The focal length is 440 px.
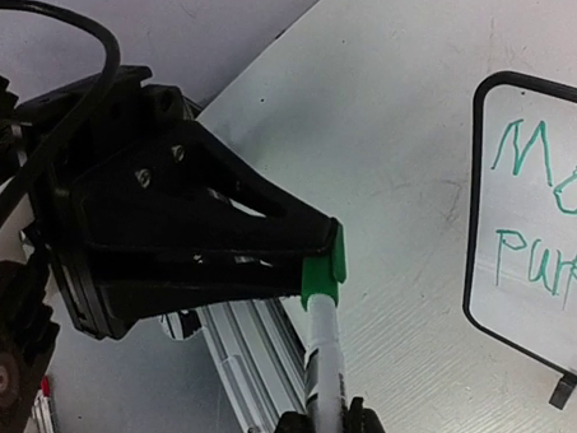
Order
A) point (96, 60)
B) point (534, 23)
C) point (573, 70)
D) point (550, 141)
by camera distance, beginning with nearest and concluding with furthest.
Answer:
point (550, 141) → point (573, 70) → point (534, 23) → point (96, 60)

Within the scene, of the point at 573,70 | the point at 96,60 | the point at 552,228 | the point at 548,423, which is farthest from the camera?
the point at 96,60

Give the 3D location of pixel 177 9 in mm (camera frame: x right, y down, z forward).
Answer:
(-152, -274, 531)

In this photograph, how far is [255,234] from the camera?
13.0cm

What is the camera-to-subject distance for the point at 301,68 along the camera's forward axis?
1.783 feet

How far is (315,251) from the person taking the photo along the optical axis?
0.13 meters

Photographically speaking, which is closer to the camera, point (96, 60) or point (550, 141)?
point (550, 141)

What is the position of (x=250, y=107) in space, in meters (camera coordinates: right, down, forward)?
(-0.052, -0.145, 0.574)

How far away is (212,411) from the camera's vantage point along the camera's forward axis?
45.8 cm

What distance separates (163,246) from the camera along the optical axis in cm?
13.1

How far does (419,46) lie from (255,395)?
1.358ft

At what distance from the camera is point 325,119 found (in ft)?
1.61

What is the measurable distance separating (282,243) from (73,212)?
0.07 metres

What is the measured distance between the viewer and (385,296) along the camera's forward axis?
1.276 feet

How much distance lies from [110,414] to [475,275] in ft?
1.77

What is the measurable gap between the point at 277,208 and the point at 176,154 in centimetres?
4.0

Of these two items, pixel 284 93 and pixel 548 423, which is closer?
pixel 548 423

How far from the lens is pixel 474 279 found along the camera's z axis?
0.28 m

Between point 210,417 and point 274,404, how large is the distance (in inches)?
3.83

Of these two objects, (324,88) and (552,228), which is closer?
(552,228)

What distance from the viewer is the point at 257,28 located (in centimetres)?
60.0

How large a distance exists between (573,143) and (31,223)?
22.3 cm

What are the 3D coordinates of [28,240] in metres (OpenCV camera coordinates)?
(-0.092, 0.009, 0.138)
